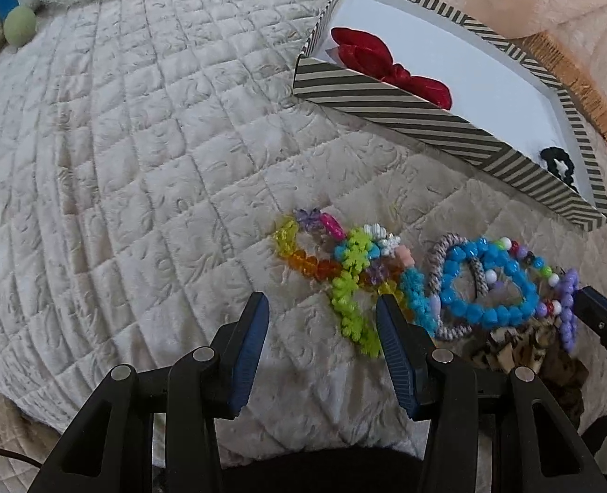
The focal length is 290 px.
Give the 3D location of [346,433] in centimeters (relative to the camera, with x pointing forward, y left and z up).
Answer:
(12.2, -2.0, -9.5)

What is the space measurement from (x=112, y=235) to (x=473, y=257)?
8.08 inches

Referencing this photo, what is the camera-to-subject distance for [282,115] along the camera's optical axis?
0.556 ft

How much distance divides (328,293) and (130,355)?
4.11 inches

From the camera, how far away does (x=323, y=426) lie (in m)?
0.121

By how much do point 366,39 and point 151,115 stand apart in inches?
6.69

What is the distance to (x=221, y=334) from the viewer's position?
9.2 cm

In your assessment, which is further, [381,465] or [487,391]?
[381,465]

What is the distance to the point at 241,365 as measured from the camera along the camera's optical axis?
0.081 metres

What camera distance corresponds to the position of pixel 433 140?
17.3 centimetres

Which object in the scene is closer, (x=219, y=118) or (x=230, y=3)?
(x=219, y=118)

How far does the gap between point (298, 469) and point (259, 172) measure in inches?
6.23

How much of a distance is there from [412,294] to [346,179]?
0.075m

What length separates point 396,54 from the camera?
0.207 m

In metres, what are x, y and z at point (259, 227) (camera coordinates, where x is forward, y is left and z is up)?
(0.143, 0.022, 0.009)

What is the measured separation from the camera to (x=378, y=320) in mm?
117

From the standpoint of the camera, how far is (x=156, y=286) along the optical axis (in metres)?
0.126

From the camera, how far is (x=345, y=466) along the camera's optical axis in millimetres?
112

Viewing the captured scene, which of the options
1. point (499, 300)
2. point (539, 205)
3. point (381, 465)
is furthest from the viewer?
point (539, 205)

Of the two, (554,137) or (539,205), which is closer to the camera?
(539,205)

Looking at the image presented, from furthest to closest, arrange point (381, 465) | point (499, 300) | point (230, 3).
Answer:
point (230, 3)
point (499, 300)
point (381, 465)

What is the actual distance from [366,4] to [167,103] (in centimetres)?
25.0

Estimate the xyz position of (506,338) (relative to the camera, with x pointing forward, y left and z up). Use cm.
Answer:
(11.3, -10.1, -4.8)
